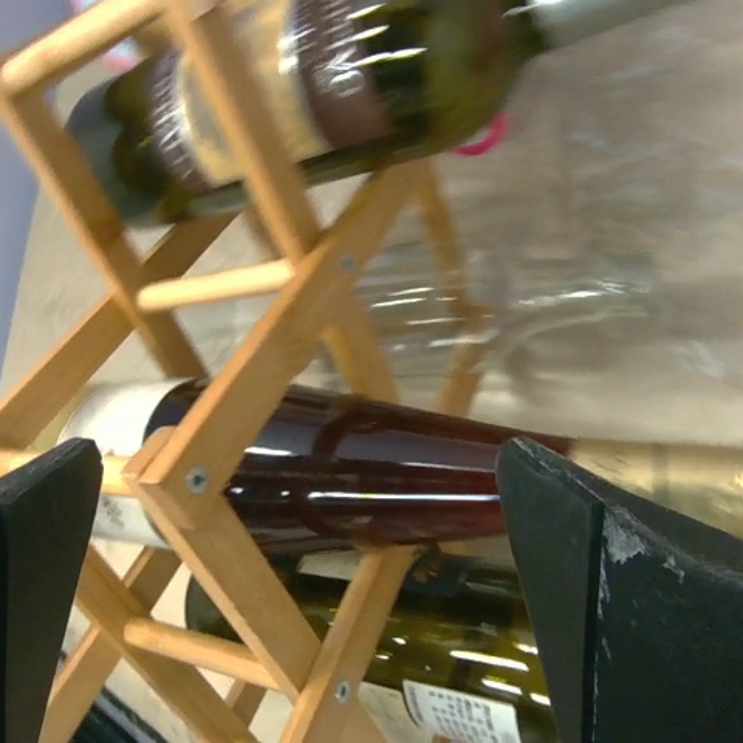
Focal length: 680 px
If the dark bottle at pixel (362, 471) should be pushed away from the white label at pixel (482, 715), do the fingers go on its right or left side in the camera image?
A) right
B) left

A

Quick one: tapping the white label at pixel (482, 715) to move it farther from the dark bottle at pixel (362, 471). right or left side, as seen in the image?
A) right
B) left

B

